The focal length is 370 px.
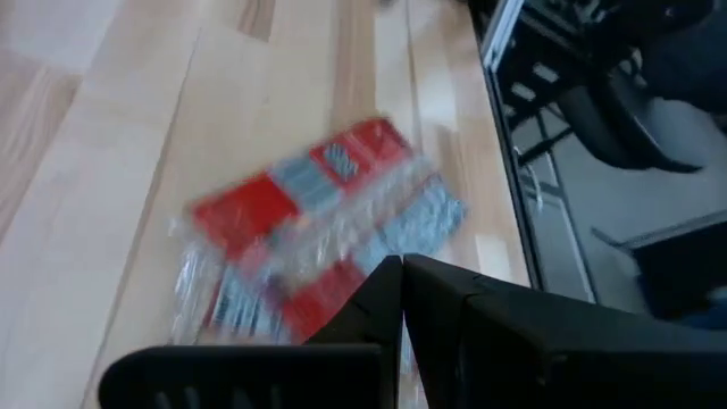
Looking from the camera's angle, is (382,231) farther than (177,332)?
Yes

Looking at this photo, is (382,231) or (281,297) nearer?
(281,297)

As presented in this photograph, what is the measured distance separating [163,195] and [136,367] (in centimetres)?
17.9

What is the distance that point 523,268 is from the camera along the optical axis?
331 millimetres

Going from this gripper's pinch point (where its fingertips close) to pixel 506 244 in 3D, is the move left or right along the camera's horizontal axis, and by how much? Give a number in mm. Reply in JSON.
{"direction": "right", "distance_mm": 118}

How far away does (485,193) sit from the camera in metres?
0.368

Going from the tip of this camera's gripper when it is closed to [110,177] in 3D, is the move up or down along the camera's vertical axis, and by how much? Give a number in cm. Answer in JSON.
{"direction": "up", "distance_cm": 3.5}

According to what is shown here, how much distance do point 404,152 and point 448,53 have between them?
24.7 centimetres

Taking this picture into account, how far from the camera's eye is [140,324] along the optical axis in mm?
162

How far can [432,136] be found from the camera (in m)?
0.367

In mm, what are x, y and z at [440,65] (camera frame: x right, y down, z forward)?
(90, -177, 450)

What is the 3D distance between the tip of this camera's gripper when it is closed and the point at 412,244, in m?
0.150

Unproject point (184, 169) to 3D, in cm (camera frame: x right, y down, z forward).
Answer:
(-10.5, -2.2, 21.0)

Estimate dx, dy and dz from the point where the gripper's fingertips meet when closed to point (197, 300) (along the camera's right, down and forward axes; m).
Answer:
(-0.093, 0.026, 0.069)

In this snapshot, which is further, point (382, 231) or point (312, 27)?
point (312, 27)

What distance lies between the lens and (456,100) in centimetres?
43.0

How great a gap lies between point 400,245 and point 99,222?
0.168m

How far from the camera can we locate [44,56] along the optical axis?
0.649ft

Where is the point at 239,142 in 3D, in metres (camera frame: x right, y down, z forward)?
(-0.084, -0.043, 0.240)

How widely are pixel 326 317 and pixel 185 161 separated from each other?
12.1cm

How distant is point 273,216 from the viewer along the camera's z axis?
205 mm

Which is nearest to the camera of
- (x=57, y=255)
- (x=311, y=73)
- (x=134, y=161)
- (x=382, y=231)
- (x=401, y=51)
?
(x=57, y=255)

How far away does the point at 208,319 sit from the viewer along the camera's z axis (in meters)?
0.177

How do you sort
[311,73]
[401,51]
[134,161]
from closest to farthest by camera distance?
[134,161]
[311,73]
[401,51]

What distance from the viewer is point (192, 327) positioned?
17.2 centimetres

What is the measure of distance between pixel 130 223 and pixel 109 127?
60 mm

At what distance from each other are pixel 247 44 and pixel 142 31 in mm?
73
